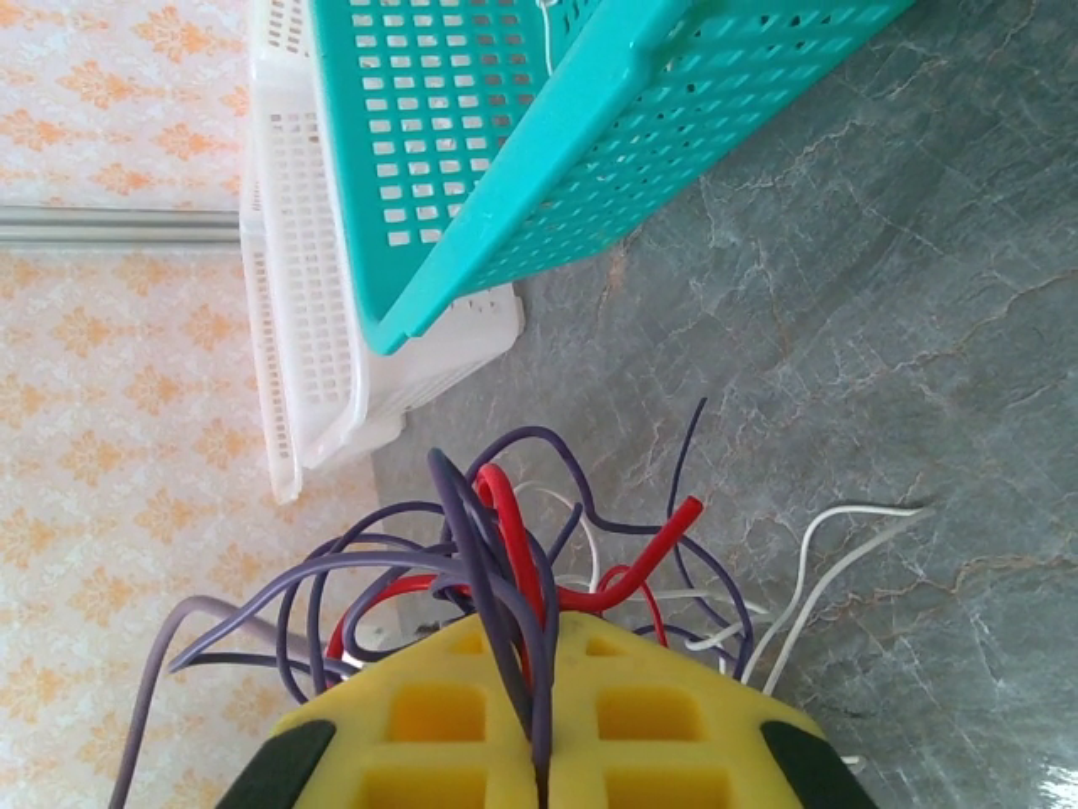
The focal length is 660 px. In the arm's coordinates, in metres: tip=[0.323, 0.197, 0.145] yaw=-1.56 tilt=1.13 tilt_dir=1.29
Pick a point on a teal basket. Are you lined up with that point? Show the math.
Teal basket: pixel (489, 172)
Spot straight below the gripper: (1051, 505)
Gap right in the picture ≈ -0.067 m
Gap up in the picture ≈ 0.074 m
Picture right, in the arm's axes = (cos(yaw), sin(yaw)) = (cos(-1.56), sin(-1.56)) = (0.011, -1.000)
Picture up, in the arm's axes = (-sin(yaw), cos(yaw)) = (1.000, 0.011)
Move = gap right · picture right + gap up · picture up = -0.067 · (0.011, -1.000) + 0.074 · (1.000, 0.011) = (0.073, 0.068) m
New position = tip + move = (0.323, 0.197) + (0.073, 0.068) = (0.396, 0.265) m
Length of the move = √(0.073² + 0.068²) = 0.100 m
Lined up (within 0.02 m)? 0.100 ≥ 0.02, so no
